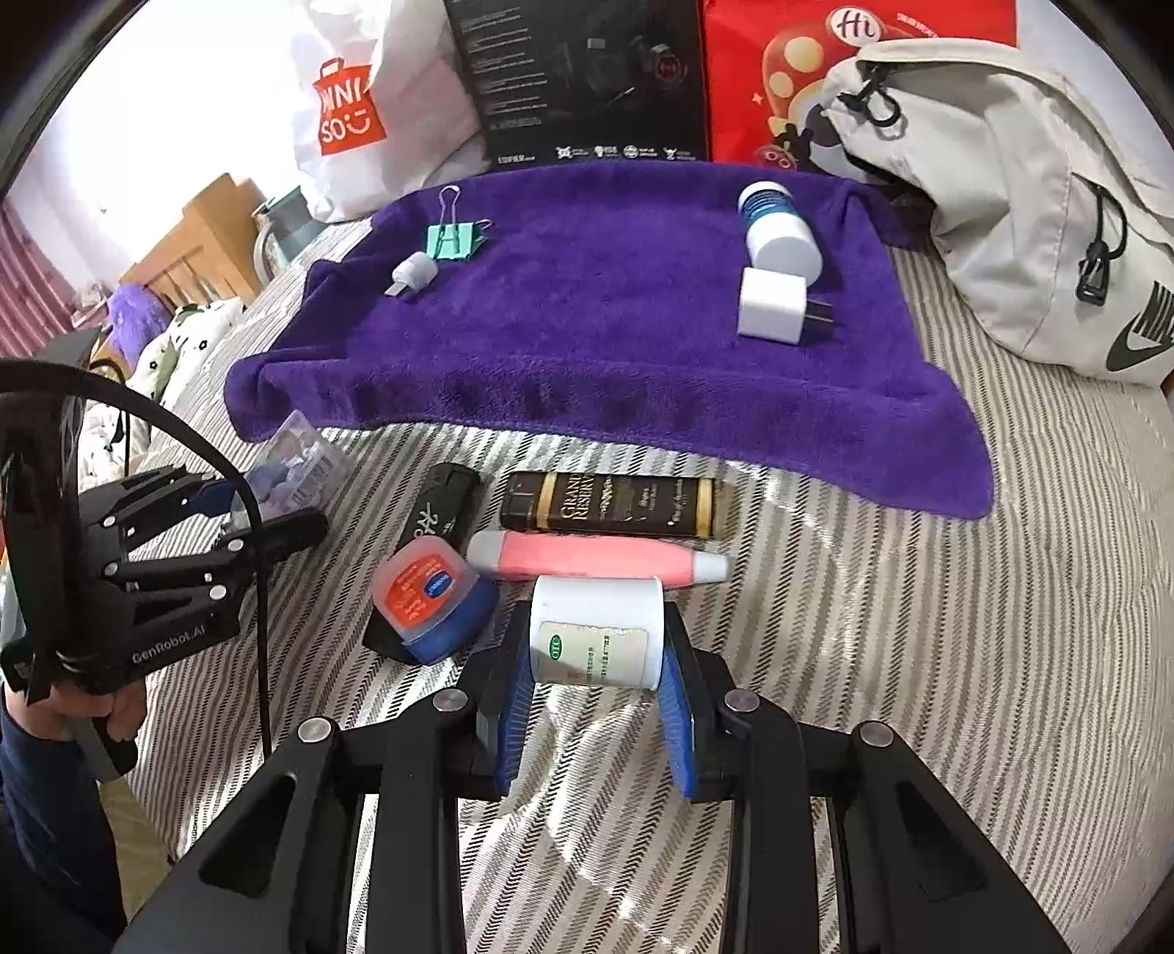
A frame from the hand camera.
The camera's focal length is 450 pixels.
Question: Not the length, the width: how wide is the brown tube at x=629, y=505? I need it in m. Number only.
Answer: 0.02

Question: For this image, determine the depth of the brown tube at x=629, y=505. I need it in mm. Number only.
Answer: 152

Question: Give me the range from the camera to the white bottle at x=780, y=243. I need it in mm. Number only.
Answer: 176

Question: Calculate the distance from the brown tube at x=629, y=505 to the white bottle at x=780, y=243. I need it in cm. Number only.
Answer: 15

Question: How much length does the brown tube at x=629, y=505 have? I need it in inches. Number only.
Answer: 3

